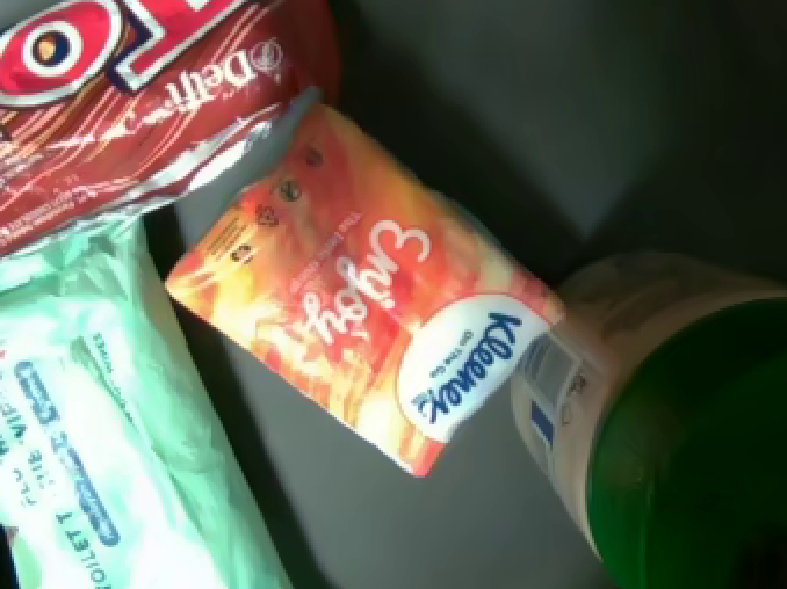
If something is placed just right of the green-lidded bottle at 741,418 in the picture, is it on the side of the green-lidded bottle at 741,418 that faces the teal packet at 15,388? no
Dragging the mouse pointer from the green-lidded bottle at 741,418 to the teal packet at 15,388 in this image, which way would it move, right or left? left
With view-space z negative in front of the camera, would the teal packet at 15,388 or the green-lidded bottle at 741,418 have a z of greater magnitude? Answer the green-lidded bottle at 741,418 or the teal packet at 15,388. the teal packet
